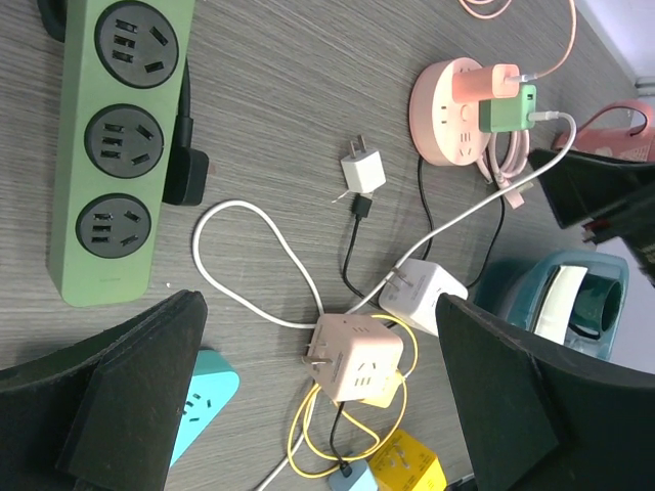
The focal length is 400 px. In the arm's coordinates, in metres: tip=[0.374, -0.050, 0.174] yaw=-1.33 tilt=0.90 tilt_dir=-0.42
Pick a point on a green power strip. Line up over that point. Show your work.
Green power strip: pixel (126, 46)
Spot straight below the gripper: (177, 236)
Offset right in the image: about -0.037 m
Offset up in the image: about 0.100 m
Image right, in the arm's axes = (cos(yaw), sin(yaw)) = (cos(-1.33), sin(-1.33)) = (0.238, -0.971)
Image up, in the arm's axes = (-sin(yaw), cos(yaw)) = (0.971, 0.238)
Move = offset right * image right + offset up * image up = -0.037 * (0.238, -0.971) + 0.100 * (0.971, 0.238) = (0.088, 0.060) m
New position = tip + move = (0.374, -0.050) + (0.088, 0.060) = (0.462, 0.010) m
Distance to move = sqrt(0.088^2 + 0.060^2) = 0.107 m
Lined up before moving (within 0.02 m)? 0.107 >= 0.02, so no
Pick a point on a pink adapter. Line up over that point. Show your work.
Pink adapter: pixel (448, 91)
Spot straight below the gripper: (177, 236)
Offset right in the image: about 0.240 m
Offset up in the image: about 0.113 m
Image right, in the arm's axes = (cos(yaw), sin(yaw)) = (cos(-1.33), sin(-1.33)) = (0.238, -0.971)
Image up, in the arm's axes = (-sin(yaw), cos(yaw)) = (0.971, 0.238)
Move = offset right * image right + offset up * image up = 0.240 * (0.238, -0.971) + 0.113 * (0.971, 0.238) = (0.167, -0.206) m
New position = tip + move = (0.374, -0.050) + (0.167, -0.206) = (0.541, -0.256) m
Distance to move = sqrt(0.167^2 + (-0.206)^2) = 0.265 m
Lined up before moving (within 0.02 m)? 0.265 >= 0.02, so no
